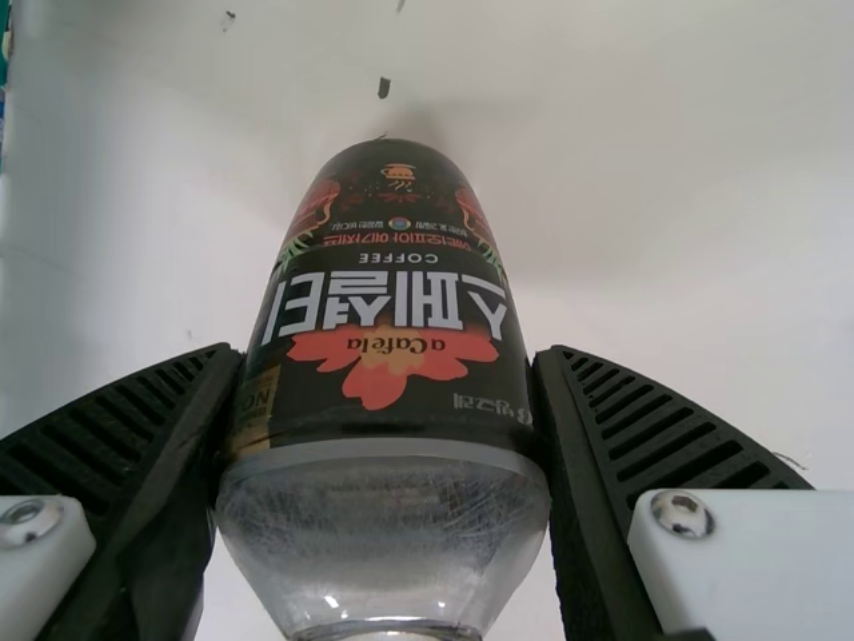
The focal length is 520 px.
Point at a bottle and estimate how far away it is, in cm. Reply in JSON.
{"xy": [383, 497], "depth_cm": 8.4}
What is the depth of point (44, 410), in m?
0.221
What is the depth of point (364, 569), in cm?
8.6
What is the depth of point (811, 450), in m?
0.250
